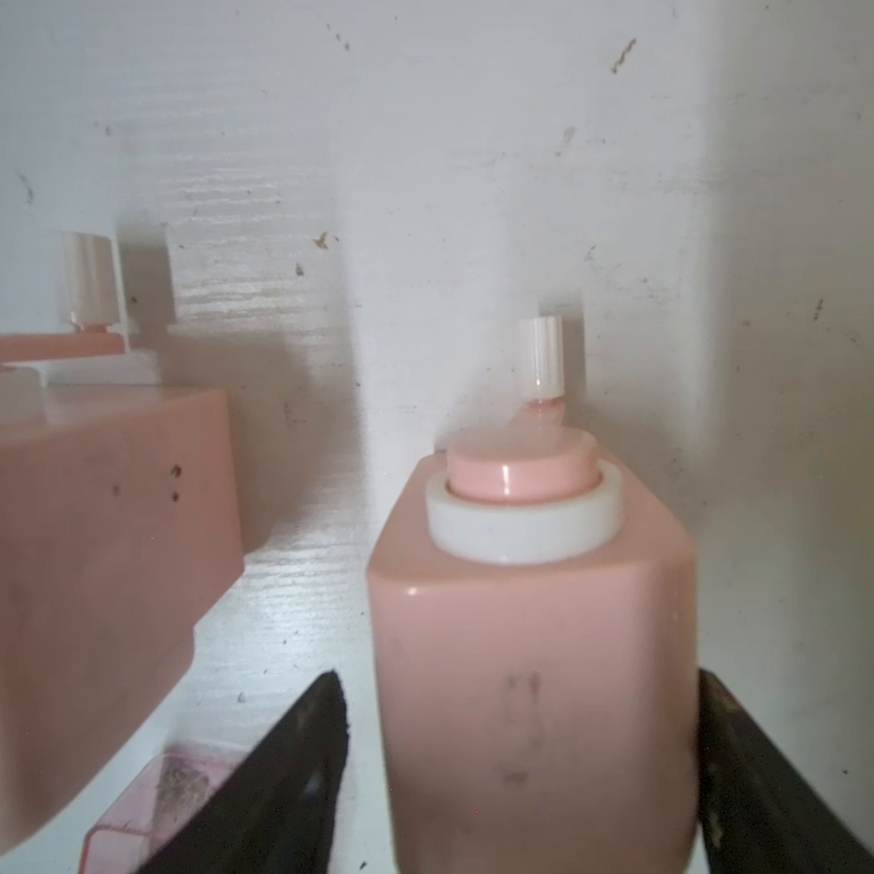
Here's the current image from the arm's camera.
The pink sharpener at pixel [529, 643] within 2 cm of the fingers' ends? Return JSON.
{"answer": false}
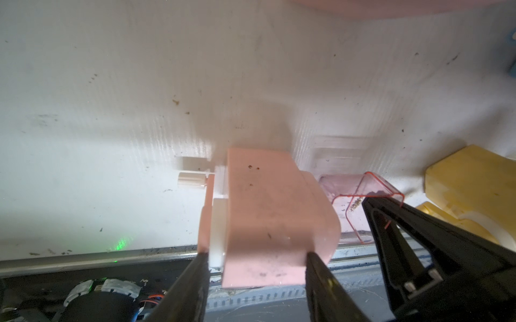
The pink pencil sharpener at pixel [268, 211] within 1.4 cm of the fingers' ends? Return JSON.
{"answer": false}
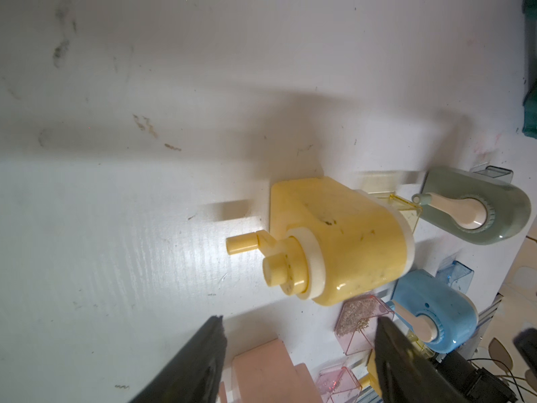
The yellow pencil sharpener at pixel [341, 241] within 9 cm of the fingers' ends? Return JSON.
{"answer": true}
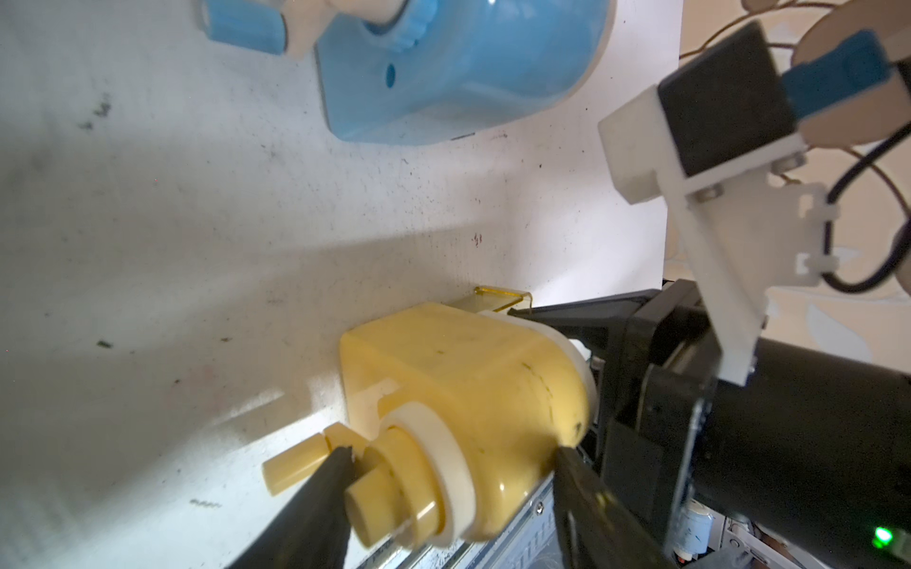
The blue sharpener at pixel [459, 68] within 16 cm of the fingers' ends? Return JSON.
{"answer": true}
